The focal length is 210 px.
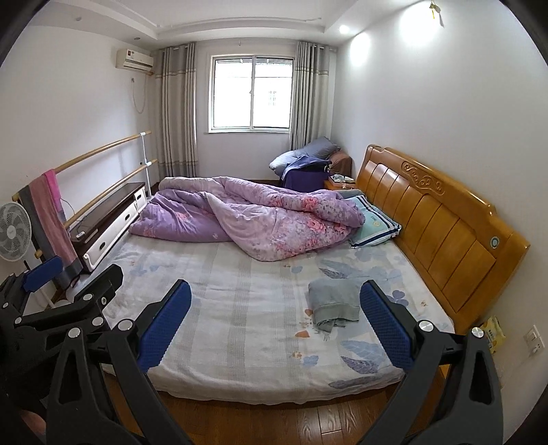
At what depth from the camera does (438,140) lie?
0.985m

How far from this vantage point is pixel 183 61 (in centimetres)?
252.6

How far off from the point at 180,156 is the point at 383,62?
3.364m

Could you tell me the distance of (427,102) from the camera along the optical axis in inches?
39.24

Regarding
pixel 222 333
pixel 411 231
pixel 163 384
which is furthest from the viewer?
pixel 411 231

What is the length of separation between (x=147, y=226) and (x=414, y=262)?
1.759 metres

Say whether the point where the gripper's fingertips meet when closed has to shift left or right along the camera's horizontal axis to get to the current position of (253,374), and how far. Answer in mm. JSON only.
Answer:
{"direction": "left", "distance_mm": 59}

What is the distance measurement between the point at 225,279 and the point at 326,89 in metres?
3.389

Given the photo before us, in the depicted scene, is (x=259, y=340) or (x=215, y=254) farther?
(x=215, y=254)

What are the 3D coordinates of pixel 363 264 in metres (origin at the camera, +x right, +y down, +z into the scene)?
(0.551, 0.243, 1.141)

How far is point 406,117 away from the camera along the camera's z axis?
4.332 feet

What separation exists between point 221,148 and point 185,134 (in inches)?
27.80

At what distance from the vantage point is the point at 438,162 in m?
1.029

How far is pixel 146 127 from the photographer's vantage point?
2.962 m

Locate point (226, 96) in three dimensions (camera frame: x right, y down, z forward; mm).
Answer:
(-766, -2196, 3072)

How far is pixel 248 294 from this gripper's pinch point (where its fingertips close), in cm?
84.6

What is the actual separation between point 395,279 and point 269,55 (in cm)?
364.9

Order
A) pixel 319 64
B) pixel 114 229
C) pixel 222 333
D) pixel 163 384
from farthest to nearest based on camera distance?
pixel 319 64, pixel 114 229, pixel 222 333, pixel 163 384

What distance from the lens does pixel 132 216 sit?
2096mm

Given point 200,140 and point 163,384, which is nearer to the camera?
point 163,384

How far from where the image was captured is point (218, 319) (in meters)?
0.775

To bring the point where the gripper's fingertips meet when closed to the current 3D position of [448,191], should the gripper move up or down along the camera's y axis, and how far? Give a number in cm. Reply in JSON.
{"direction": "up", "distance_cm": 21.5}

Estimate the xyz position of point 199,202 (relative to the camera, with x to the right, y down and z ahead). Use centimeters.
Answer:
(-52.3, -15.4, 147.3)

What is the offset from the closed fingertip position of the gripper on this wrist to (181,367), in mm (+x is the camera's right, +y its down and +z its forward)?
(-315, 466, 428)

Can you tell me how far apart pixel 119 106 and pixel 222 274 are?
2.945m

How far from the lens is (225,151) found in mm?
3415

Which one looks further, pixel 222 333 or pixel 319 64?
pixel 319 64
